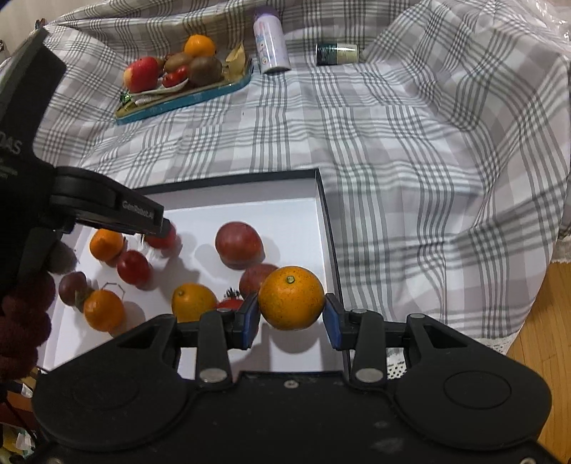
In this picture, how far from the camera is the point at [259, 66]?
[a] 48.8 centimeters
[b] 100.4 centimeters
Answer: [a] 48.8 centimeters
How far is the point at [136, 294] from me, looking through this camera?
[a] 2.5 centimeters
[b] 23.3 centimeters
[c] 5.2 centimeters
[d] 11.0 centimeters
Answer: [b] 23.3 centimeters
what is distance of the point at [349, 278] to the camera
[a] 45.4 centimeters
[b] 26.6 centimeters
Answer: [b] 26.6 centimeters
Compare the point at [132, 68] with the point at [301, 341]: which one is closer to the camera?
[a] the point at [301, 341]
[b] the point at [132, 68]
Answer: [a] the point at [301, 341]
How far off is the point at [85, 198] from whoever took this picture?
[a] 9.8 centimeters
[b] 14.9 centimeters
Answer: [a] 9.8 centimeters
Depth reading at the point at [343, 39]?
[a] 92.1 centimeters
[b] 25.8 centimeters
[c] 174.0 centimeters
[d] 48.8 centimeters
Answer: [d] 48.8 centimeters
